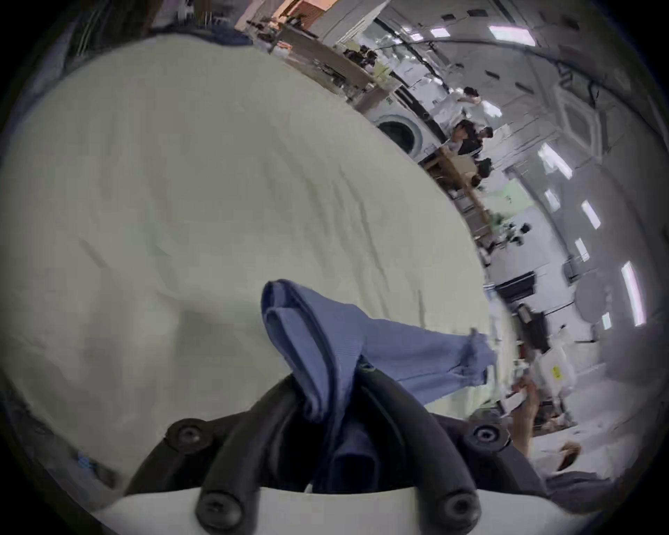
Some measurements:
What's the distance to the spot at (236, 289) from the camera position? A rough figure will do. Say it as you would aloud.
One hundred sixty-three millimetres

What's the distance to the spot at (252, 200) from the camera position? A rough figure will do. Say it as you would aloud.
Two hundred four millimetres

What's the distance to the spot at (307, 114) from the camera position? A rough figure will do. Say it as you would aloud.
Three hundred eighty-eight millimetres

